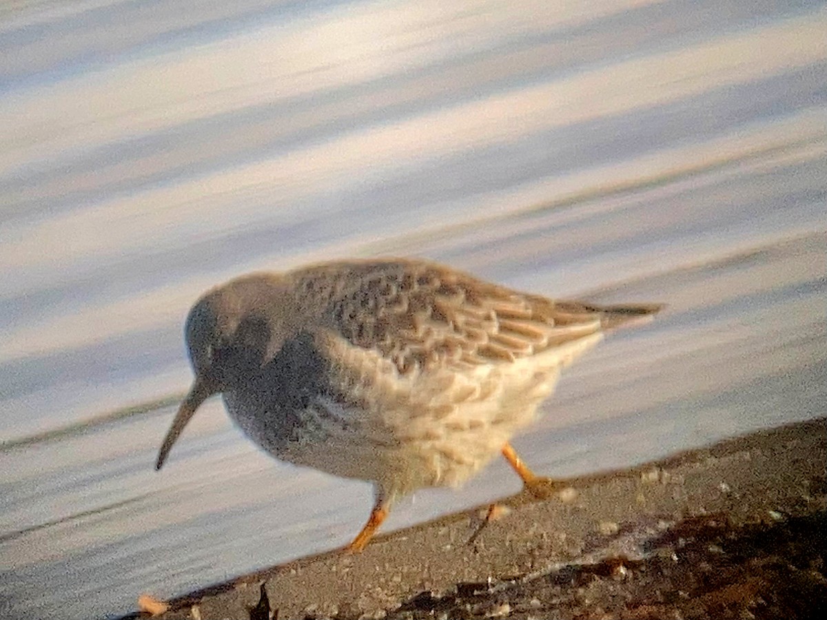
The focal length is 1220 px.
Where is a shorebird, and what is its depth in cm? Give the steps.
Pixel: (383, 370)
Edges: (197, 370), (656, 308)
Apparent size = √((656 − 197)² + (370 − 308)²) = 463 px
Real size ≈ 16.8 cm
Distance from the camera = focal length × real size / apparent size = 1220 × 16.8 / 463 = 44.3 cm
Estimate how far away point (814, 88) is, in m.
0.438
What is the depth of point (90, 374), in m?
0.444
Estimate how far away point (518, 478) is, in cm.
48.8
